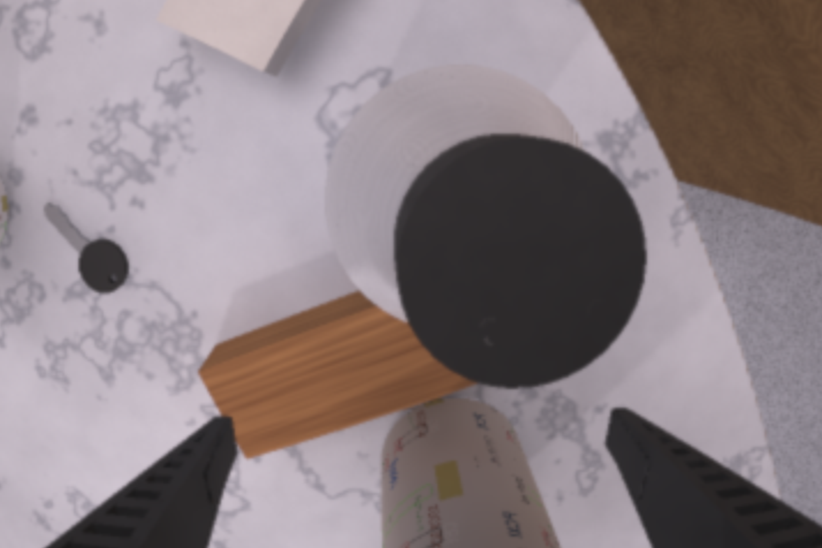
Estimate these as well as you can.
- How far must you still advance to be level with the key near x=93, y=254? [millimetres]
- That'd be 101 millimetres.
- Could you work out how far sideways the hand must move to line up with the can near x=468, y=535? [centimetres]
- Best guess: 1.6 centimetres to the right.
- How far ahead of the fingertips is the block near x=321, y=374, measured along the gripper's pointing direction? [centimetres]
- Something like 7.7 centimetres.
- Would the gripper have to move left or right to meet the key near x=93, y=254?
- Easy: left.
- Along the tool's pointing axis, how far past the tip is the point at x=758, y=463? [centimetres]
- 10.7 centimetres along the approach axis.
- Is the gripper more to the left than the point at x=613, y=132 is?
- yes
